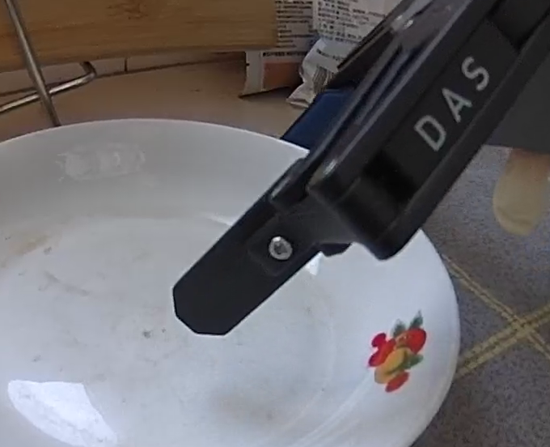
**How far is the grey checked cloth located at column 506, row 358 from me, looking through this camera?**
About 0.209 meters.

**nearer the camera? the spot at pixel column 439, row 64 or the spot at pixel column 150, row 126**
The spot at pixel column 439, row 64.

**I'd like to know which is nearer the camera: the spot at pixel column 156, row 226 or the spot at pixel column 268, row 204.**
The spot at pixel column 268, row 204.

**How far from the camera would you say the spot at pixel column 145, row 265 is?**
About 0.208 meters.

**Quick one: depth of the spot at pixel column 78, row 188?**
About 0.226 meters.

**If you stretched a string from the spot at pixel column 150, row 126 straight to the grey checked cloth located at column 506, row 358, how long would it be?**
About 0.165 meters.

